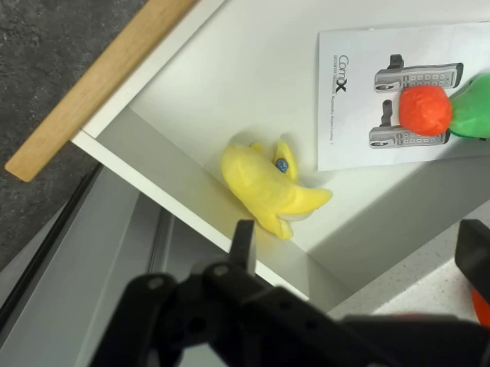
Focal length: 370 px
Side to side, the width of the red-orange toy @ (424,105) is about 1.9 inches.
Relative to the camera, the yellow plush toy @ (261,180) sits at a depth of 14.7 inches.
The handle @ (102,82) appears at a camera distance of 9.4 inches.
